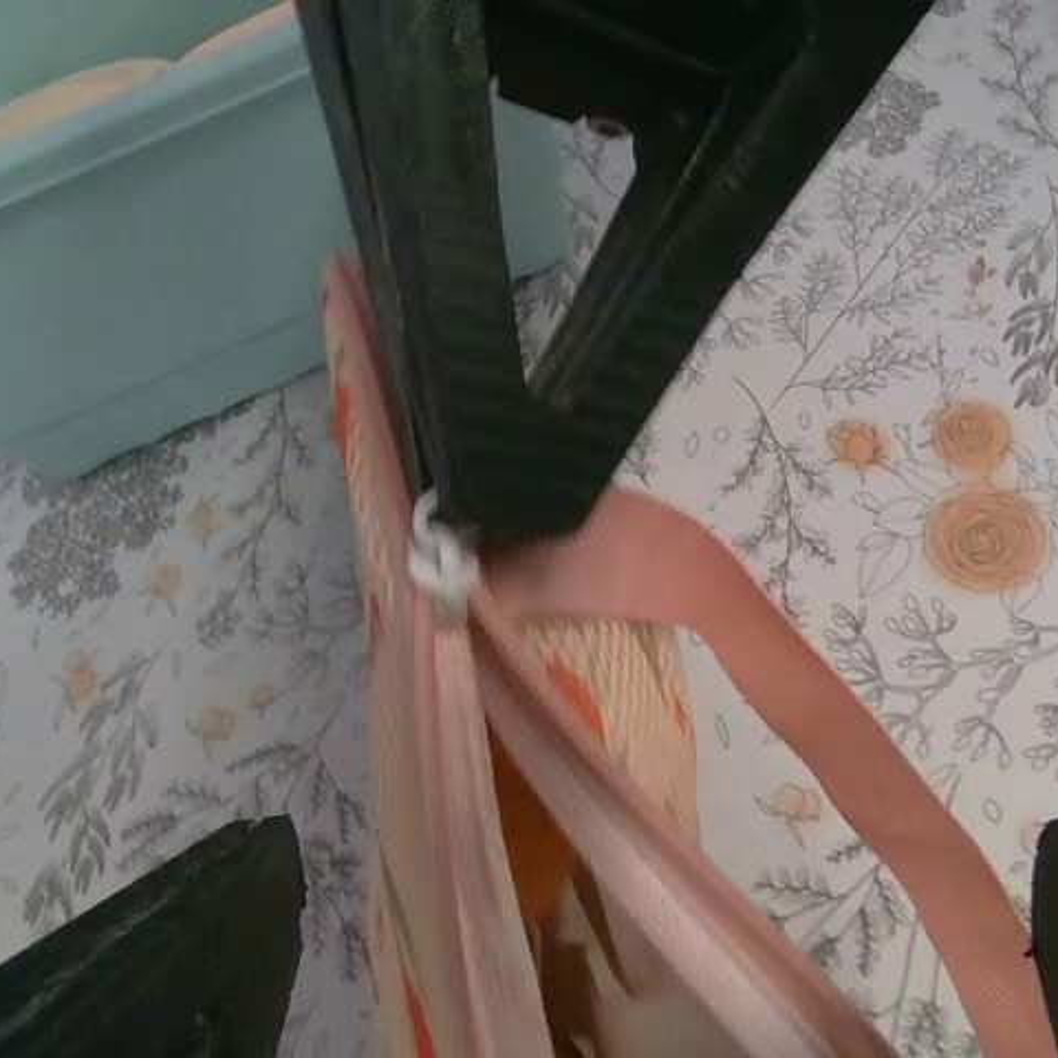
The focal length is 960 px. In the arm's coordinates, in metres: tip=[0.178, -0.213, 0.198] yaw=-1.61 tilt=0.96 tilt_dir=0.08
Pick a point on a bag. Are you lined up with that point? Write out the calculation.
Bag: at (569, 728)
Spot straight below the gripper: (795, 994)
Gap right in the image ≈ -0.010 m
Gap up in the image ≈ 0.016 m
Image right, in the arm's axes = (cos(yaw), sin(yaw)) = (cos(-1.61), sin(-1.61)) = (-0.039, -0.999)
Image up, in the arm's axes = (-sin(yaw), cos(yaw)) = (0.999, -0.039)
Move = gap right · image right + gap up · image up = -0.010 · (-0.039, -0.999) + 0.016 · (0.999, -0.039) = (0.016, 0.009) m
Target = tip + move = (0.178, -0.213) + (0.016, 0.009) = (0.194, -0.204) m
Length of the move = √(0.016² + 0.009²) = 0.018 m
Lined up (within 0.02 m)? 0.018 < 0.02, so yes
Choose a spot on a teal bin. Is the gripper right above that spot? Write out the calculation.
Teal bin: at (62, 281)
Spot straight below the gripper: (795, 994)
Gap right in the image ≈ -0.212 m
Gap up in the image ≈ 0.205 m
Image right, in the arm's axes = (cos(yaw), sin(yaw)) = (cos(-1.61), sin(-1.61)) = (-0.039, -0.999)
Image up, in the arm's axes = (-sin(yaw), cos(yaw)) = (0.999, -0.039)
Move = gap right · image right + gap up · image up = -0.212 · (-0.039, -0.999) + 0.205 · (0.999, -0.039) = (0.213, 0.204) m
Target = tip + move = (0.178, -0.213) + (0.213, 0.204) = (0.391, -0.009) m
Length of the move = √(0.213² + 0.204²) = 0.295 m
Lined up (within 0.02 m)? 0.295 ≥ 0.02, so no
